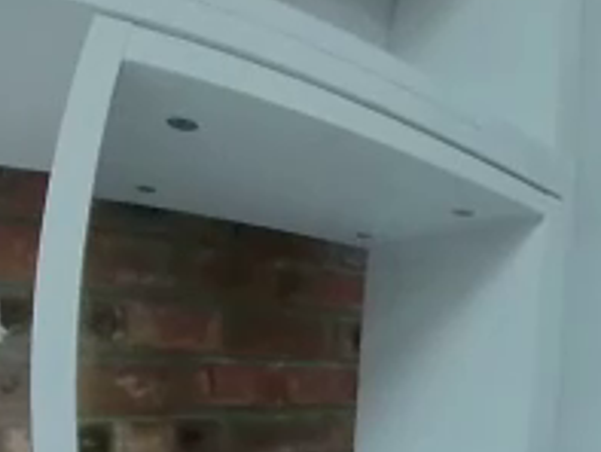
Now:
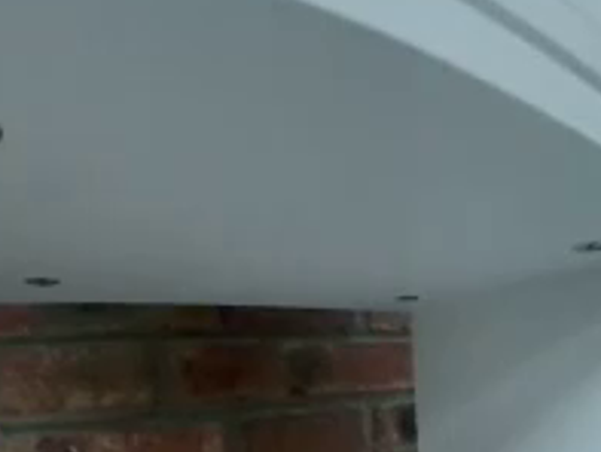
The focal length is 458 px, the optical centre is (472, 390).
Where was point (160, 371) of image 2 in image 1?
[185, 266]
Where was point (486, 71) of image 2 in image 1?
[382, 137]
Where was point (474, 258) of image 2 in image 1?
[399, 212]
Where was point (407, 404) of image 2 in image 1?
[357, 321]
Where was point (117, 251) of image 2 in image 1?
[203, 180]
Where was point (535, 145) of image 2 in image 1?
[409, 161]
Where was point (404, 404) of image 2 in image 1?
[355, 321]
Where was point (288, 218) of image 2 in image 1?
[300, 178]
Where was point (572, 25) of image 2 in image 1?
[429, 112]
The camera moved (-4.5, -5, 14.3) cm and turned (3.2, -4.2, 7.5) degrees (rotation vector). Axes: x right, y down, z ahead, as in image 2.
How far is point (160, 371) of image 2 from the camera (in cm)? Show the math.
Match in image 1: (185, 266)
Lens distortion: too large to triangulate
Depth by eye ≈ 28.7 cm
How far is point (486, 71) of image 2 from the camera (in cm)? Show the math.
Match in image 1: (382, 137)
Lens distortion: too large to triangulate
Depth by eye ≈ 7.0 cm
